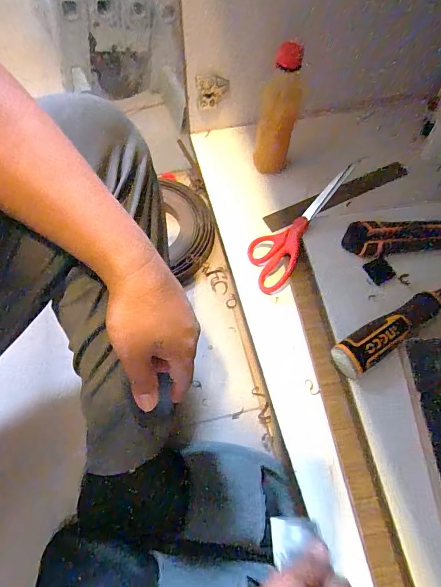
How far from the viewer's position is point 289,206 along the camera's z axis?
1.733ft

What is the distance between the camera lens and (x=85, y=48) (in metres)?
0.861

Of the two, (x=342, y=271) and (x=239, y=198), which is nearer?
(x=342, y=271)

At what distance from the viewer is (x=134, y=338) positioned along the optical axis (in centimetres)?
30.0

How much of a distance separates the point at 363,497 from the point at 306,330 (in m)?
0.177

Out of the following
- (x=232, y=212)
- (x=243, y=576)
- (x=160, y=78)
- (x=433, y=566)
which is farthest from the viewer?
(x=160, y=78)

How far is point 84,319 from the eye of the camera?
37.7 cm

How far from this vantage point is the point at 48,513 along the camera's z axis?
1.756ft

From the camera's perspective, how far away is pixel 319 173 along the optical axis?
558 mm

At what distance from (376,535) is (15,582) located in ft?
1.542

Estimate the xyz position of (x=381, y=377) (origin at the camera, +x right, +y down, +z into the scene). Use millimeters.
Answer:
(162, 84, 375)

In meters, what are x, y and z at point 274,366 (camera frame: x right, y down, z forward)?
(0.064, 0.088, 0.448)

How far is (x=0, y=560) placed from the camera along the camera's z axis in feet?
1.638

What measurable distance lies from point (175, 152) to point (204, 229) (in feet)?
1.359

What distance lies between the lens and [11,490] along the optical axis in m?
0.534

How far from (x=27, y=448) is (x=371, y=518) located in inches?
18.81

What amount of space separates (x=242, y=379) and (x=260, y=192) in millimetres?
285

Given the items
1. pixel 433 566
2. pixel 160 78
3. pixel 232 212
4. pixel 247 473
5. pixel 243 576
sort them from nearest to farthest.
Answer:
pixel 433 566
pixel 243 576
pixel 247 473
pixel 232 212
pixel 160 78

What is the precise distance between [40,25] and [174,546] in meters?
1.122

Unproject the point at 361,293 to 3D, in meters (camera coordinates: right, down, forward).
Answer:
(0.166, 0.000, 0.440)

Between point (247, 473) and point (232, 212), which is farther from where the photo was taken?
point (232, 212)

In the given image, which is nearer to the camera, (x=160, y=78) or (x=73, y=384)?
(x=73, y=384)

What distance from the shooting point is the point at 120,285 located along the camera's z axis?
0.952ft
